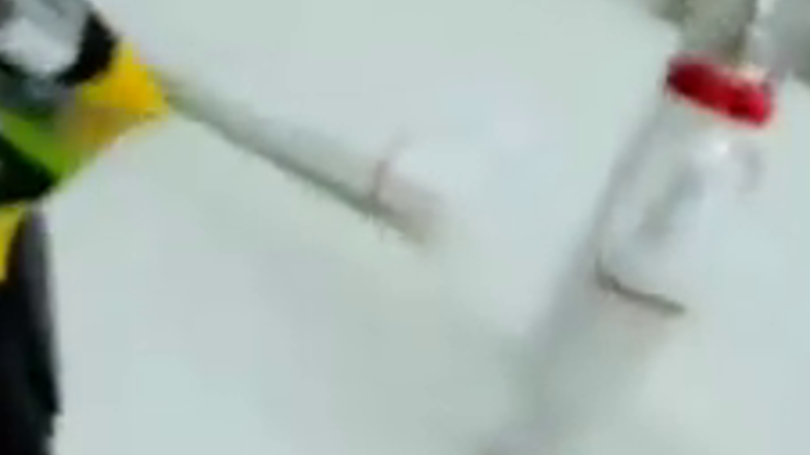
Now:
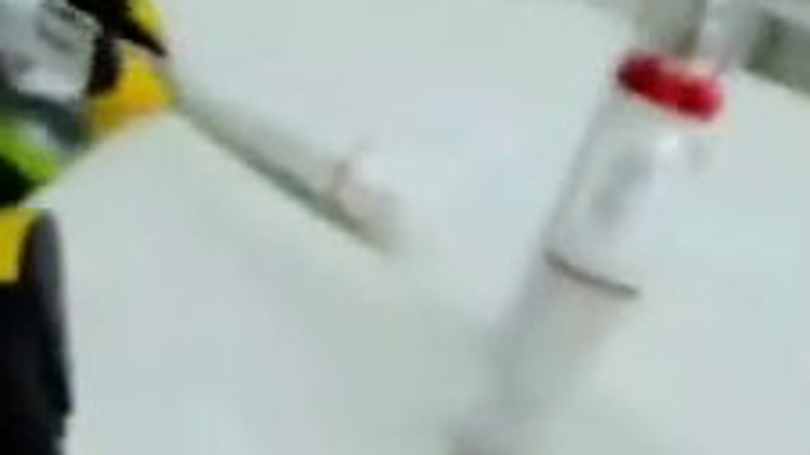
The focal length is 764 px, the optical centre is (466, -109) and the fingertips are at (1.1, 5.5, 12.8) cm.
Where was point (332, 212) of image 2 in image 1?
[374, 213]
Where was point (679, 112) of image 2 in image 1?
[729, 119]
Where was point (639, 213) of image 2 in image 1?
[690, 229]
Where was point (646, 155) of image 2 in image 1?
[699, 170]
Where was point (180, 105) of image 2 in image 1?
[187, 107]
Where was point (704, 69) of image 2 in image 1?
[754, 76]
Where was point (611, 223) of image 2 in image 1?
[661, 240]
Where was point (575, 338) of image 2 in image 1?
[619, 355]
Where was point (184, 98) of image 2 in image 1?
[191, 99]
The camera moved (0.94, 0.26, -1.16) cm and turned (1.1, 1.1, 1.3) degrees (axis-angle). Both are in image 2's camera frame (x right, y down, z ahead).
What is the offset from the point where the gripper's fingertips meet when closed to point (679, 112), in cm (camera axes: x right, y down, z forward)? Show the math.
In image 1: (729, 119)
Lens distortion: too large to triangulate
Estimated depth ≈ 22.2 cm
Right of the camera ≈ 6.6 cm
Down from the camera ≈ 6.8 cm
From the fingertips = (right, down, depth) - fingertips = (6.6, 6.8, 22.2) - (1.1, 5.5, 12.8) = (5.5, 1.3, 9.4) cm
Would the fingertips close on that exact spot? no
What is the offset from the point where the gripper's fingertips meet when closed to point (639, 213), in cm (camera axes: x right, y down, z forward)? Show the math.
In image 1: (690, 229)
Lens distortion: too large to triangulate
Estimated depth ≈ 17.8 cm
Right of the camera ≈ 4.4 cm
Down from the camera ≈ 8.2 cm
From the fingertips = (right, down, depth) - fingertips = (4.4, 8.2, 17.8) - (1.1, 5.5, 12.8) = (3.3, 2.7, 5.0) cm
Would the fingertips close on that exact spot? no
